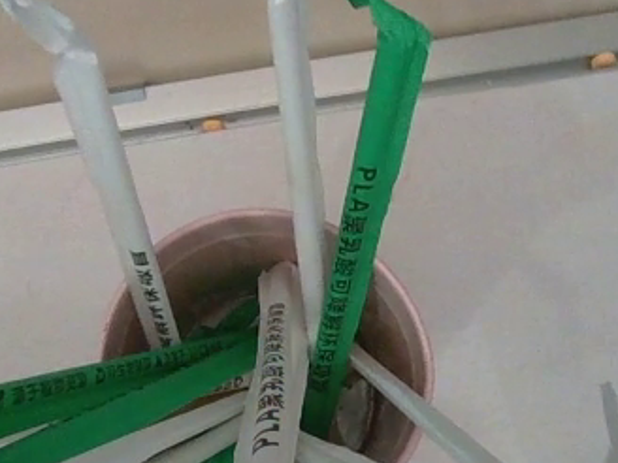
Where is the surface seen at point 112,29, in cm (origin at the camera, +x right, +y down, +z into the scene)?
(-8.9, -9.1, 33.1)

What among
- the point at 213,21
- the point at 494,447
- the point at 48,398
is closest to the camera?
the point at 48,398

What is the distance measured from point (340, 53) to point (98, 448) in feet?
0.913

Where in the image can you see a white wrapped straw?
(276, 362)

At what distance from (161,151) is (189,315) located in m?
0.110

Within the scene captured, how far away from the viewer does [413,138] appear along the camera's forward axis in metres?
0.353

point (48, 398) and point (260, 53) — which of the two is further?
point (260, 53)

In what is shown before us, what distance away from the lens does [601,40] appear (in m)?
0.387

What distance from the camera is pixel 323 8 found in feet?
1.135

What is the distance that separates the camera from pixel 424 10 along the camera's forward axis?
1.196 feet

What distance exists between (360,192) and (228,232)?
0.078m

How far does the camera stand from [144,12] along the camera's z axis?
324mm

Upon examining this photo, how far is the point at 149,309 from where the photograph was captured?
0.209 m

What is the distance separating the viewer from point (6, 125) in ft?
1.173

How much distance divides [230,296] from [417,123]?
137mm

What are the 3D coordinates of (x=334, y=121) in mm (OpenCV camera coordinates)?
(11, -52, 357)

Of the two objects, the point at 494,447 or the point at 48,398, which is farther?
the point at 494,447

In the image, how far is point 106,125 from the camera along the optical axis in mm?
170

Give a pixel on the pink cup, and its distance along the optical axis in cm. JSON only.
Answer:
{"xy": [389, 322], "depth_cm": 22.6}
